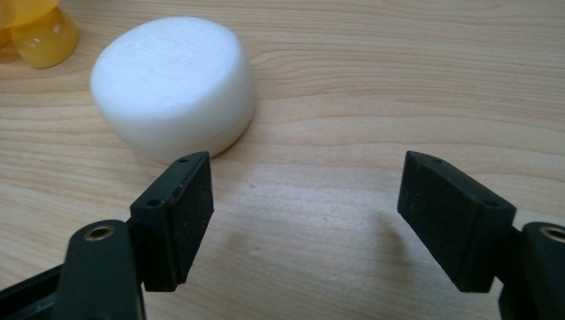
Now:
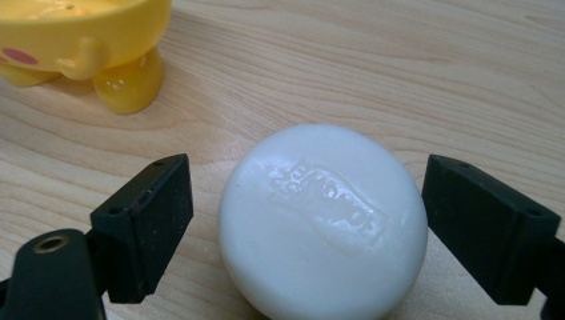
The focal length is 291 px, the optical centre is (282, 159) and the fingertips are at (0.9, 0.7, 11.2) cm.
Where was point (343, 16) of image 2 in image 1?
out of view
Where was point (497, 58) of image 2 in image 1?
out of view
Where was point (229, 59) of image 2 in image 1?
[133, 19]
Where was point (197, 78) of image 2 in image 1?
[106, 35]
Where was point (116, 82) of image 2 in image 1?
[32, 40]
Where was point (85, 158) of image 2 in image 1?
[13, 100]
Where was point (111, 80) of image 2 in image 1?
[28, 41]
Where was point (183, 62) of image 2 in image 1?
[96, 28]
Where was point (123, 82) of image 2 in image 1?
[38, 40]
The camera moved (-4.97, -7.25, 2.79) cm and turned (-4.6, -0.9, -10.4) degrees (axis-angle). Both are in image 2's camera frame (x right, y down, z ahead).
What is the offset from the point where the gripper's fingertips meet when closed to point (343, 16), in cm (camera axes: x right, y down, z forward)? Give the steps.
Same point in image 1: out of view, so can't triangulate
Estimated depth ~ 18.4 cm
Right of the camera = (x - centre x) * depth / focal length = (343 - 282) * 18.4 / 291 = 3.9 cm
Down from the camera = (y - centre y) * depth / focal length = (16 - 159) * 18.4 / 291 = -9.0 cm
Offset = (right, down, depth) - fingertips = (3.9, -9.0, 18.4) - (0.9, 0.7, 11.2) = (3.0, -9.7, 7.2) cm
Between the fingers? no
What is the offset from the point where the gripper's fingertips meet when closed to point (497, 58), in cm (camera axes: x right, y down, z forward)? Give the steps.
Same point in image 1: out of view, so can't triangulate
Estimated depth ~ 16.8 cm
Right of the camera ~ 12.6 cm
Down from the camera ~ -5.9 cm
Offset = (right, down, depth) - fingertips = (12.6, -5.9, 16.8) - (0.9, 0.7, 11.2) = (11.7, -6.6, 5.6) cm
Between the fingers? no
